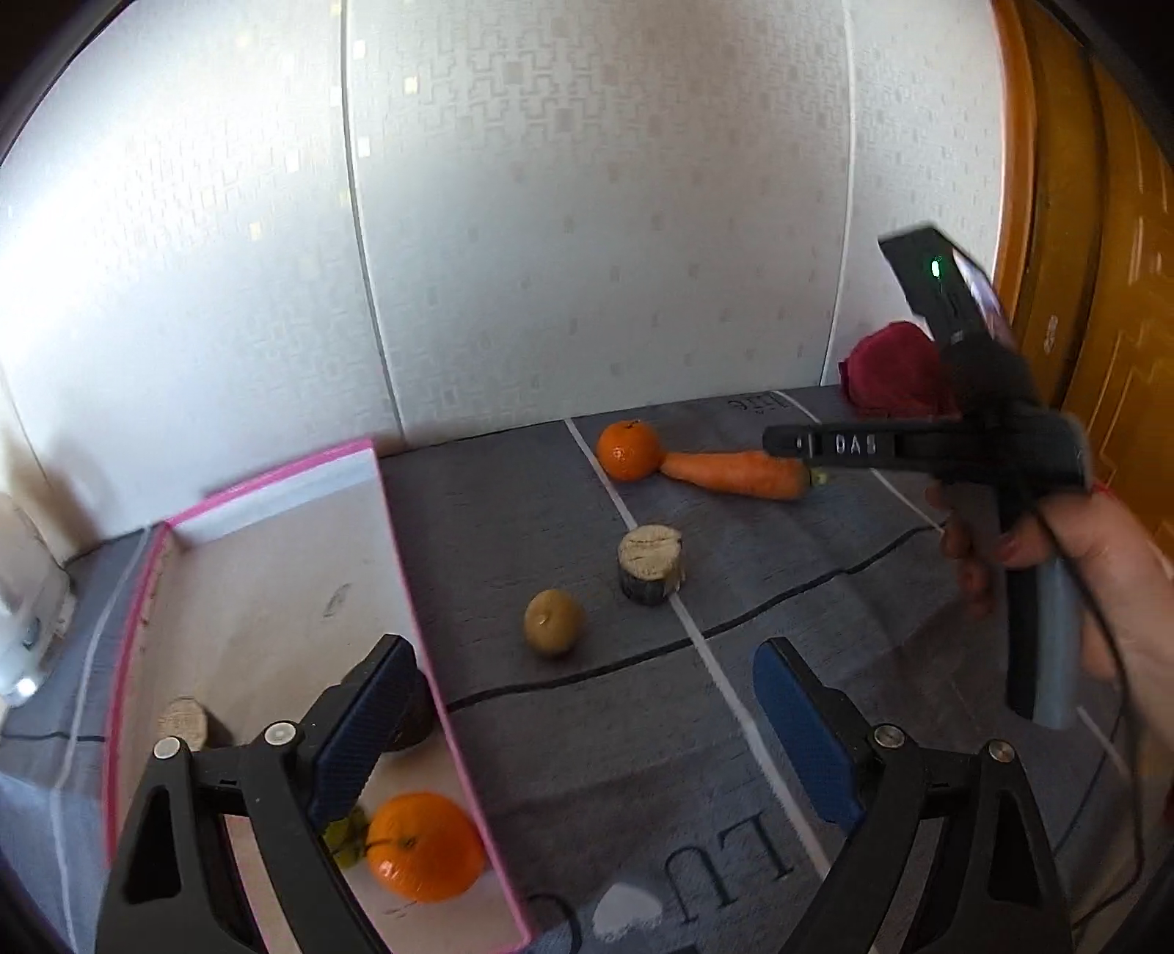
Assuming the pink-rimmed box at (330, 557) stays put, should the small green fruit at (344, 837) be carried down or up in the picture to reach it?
Up.
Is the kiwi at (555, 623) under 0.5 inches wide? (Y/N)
N.
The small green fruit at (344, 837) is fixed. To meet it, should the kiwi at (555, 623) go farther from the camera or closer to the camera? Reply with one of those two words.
Closer.
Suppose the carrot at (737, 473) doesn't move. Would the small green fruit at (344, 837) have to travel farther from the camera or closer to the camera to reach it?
Farther.
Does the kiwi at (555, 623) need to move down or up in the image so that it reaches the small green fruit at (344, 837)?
Down.
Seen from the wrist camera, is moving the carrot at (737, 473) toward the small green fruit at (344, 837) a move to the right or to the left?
Left.
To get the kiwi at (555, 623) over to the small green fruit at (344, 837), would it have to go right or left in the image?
Left.
